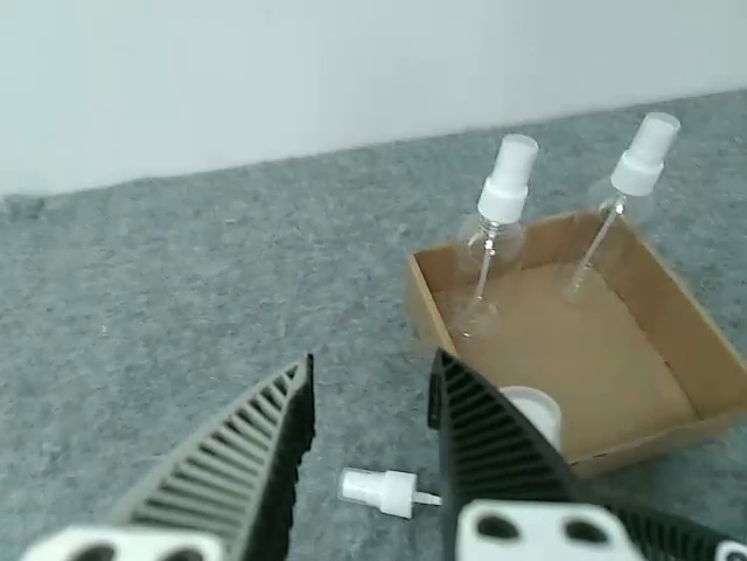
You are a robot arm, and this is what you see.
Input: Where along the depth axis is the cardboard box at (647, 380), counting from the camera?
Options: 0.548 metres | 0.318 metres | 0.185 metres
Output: 0.318 metres
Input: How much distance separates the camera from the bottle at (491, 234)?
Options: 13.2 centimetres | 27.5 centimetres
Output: 27.5 centimetres
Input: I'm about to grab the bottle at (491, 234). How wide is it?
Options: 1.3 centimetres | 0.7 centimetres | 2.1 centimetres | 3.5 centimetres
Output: 3.5 centimetres
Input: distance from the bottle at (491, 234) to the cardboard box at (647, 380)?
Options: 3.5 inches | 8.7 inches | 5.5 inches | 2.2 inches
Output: 5.5 inches
